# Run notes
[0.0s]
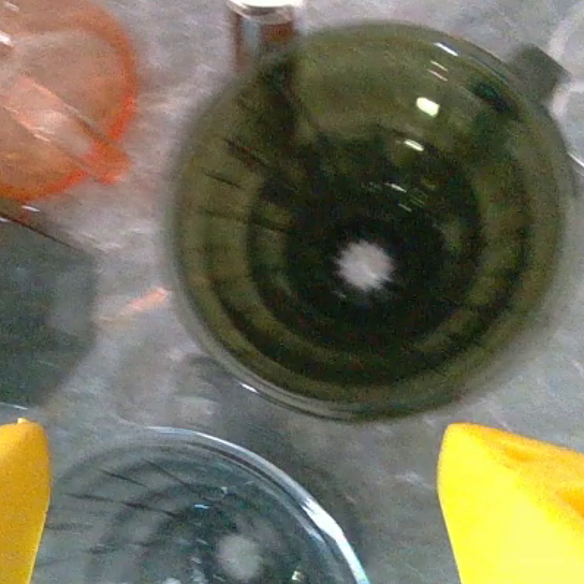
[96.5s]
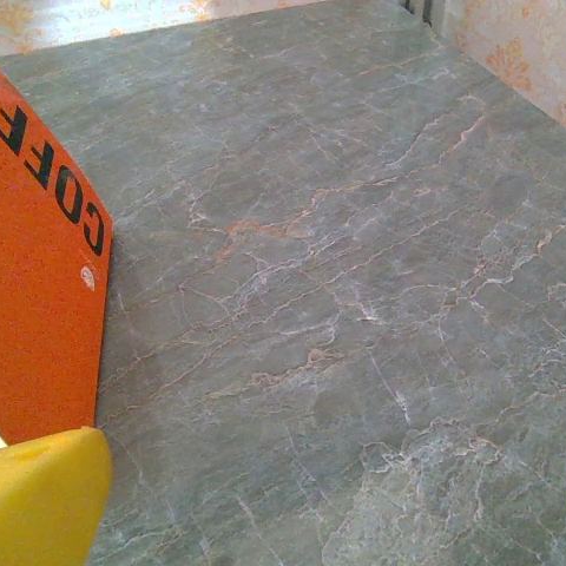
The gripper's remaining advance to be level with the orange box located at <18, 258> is 2.3 inches.
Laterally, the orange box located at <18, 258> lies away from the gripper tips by 3.8 inches to the left.
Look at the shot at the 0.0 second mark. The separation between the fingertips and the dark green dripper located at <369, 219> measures 5.7 inches.
